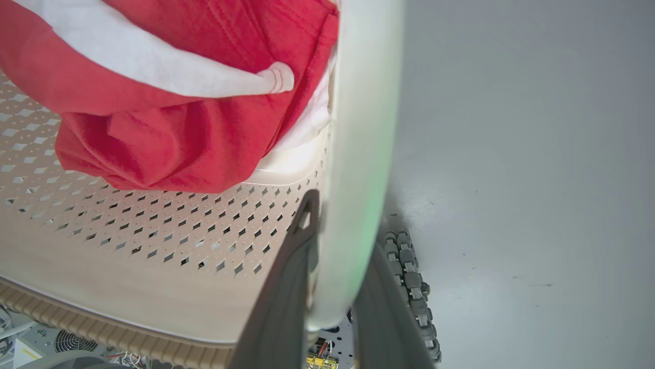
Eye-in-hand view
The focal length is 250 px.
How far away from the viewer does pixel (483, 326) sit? Pixel (483, 326) sits about 55.0 cm away.
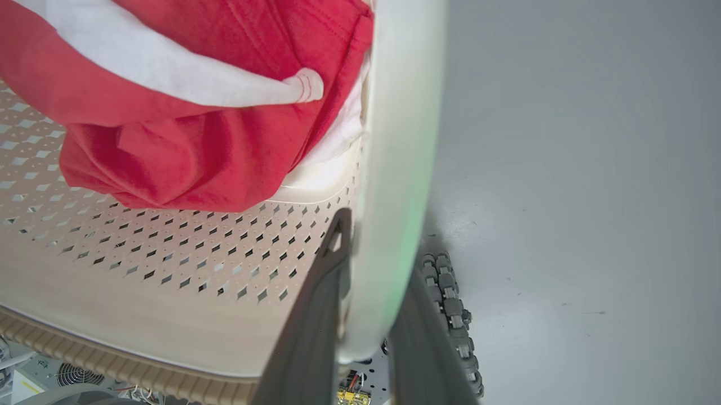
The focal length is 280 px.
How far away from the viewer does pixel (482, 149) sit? Pixel (482, 149) sits about 42.1 cm away.
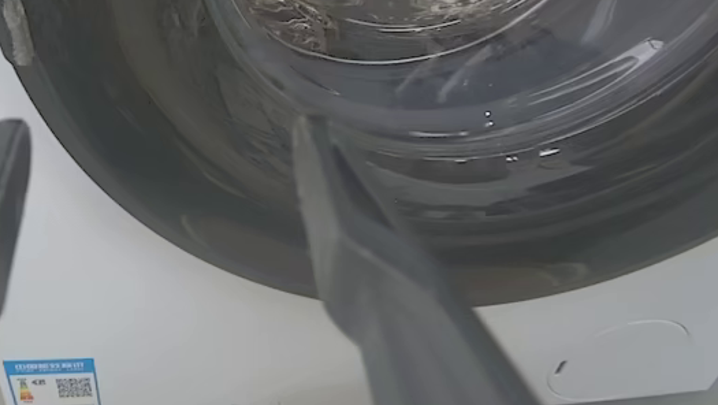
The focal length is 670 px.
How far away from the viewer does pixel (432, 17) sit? Pixel (432, 17) sits about 42.6 cm away.
